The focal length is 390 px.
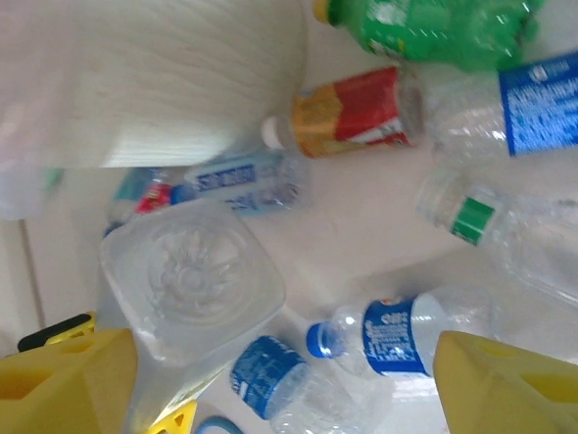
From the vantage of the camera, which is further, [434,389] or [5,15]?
[434,389]

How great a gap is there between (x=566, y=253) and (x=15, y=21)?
0.287m

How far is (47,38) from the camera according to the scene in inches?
6.86

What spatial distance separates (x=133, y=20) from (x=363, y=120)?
158 mm

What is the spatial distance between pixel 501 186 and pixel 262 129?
0.654 ft

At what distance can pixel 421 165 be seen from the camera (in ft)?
1.004

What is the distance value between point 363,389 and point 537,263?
7.79 inches

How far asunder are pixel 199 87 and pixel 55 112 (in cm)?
10.0

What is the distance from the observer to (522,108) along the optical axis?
0.709ft

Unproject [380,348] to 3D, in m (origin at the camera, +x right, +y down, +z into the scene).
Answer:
(0.064, 0.092, 0.273)

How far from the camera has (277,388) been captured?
1.098ft

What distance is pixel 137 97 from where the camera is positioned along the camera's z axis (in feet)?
0.787

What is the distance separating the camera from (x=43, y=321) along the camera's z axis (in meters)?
0.736

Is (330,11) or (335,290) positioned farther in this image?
(335,290)

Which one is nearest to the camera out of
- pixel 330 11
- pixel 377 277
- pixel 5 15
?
pixel 5 15

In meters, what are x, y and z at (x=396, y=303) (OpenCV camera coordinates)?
(0.078, 0.063, 0.283)

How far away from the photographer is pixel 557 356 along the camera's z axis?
0.262m

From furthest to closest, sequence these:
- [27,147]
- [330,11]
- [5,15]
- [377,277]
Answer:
[377,277] > [330,11] > [27,147] > [5,15]

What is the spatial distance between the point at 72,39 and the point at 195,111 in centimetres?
10.9

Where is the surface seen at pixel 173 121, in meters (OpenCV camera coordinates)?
(-0.085, -0.070, 0.280)

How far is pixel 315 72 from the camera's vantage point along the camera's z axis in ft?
1.168

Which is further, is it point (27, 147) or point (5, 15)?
point (27, 147)

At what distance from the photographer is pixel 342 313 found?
0.352 meters
